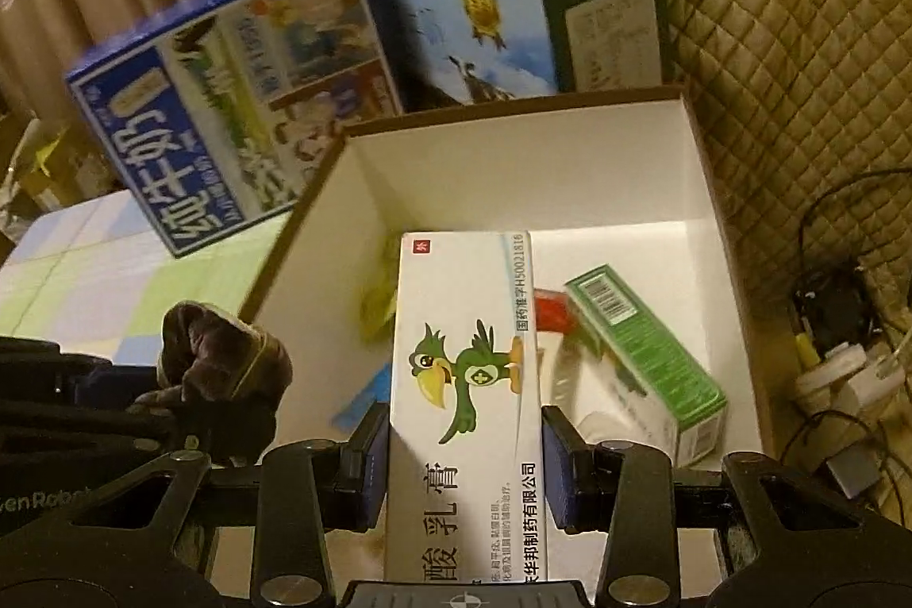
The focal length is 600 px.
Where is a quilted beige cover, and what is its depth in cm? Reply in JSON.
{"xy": [812, 19], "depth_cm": 48.7}
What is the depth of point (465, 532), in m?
0.119
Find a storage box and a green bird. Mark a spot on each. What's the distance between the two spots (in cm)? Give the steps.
Storage box: at (217, 105), depth ~ 48.6 cm
Green bird: at (481, 367), depth ~ 13.8 cm
Gap in the image plane ~ 28.5 cm
Depth gap = 48.6 - 13.8 = 34.8 cm
Total distance = sqrt(gap in the image plane**2 + depth gap**2) = sqrt(28.5**2 + 34.8**2) = 45.0 cm
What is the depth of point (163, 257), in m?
0.580
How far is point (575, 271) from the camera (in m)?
0.428
